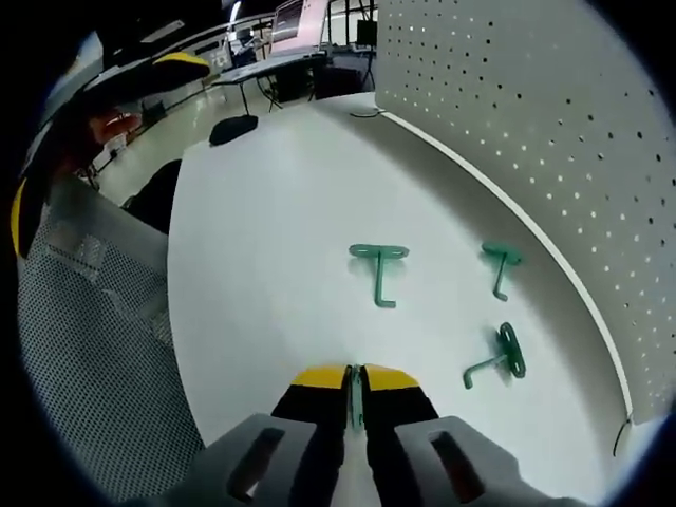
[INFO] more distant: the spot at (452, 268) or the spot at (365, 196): the spot at (365, 196)
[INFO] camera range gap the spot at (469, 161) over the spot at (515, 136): 0.079 m
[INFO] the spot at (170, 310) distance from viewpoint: 0.150 m
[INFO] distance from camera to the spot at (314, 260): 0.177 m
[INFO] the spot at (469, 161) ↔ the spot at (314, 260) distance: 0.233 m
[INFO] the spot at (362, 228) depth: 0.194 m
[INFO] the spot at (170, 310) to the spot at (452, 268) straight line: 0.251 m
